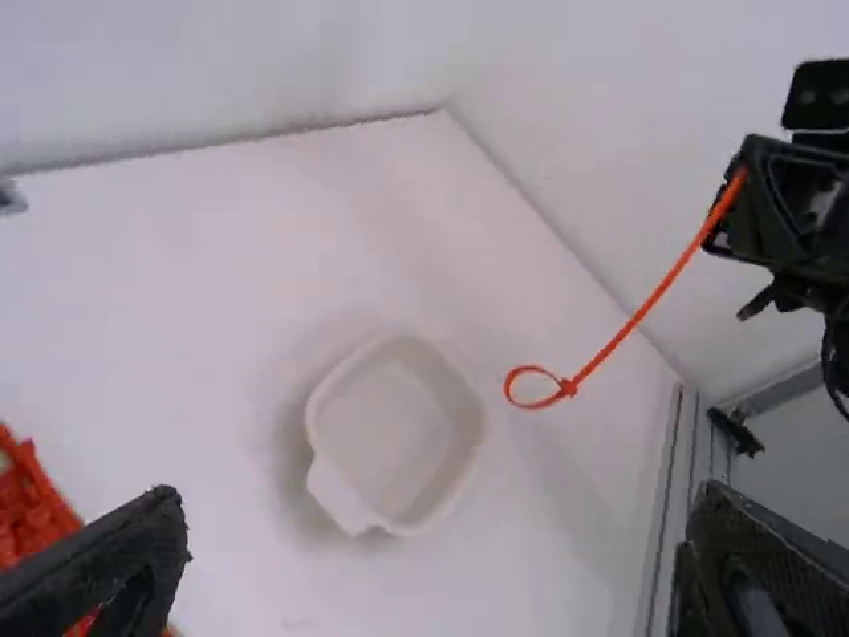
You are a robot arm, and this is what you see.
> Estimate the left/right move needed to align the gripper with the shallow white dish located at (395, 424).
A: 4 cm to the right
B: 4 cm to the left
B: 4 cm to the left
> Find the distance between the shallow white dish and the camera.
A: 48 cm
B: 92 cm
A: 48 cm
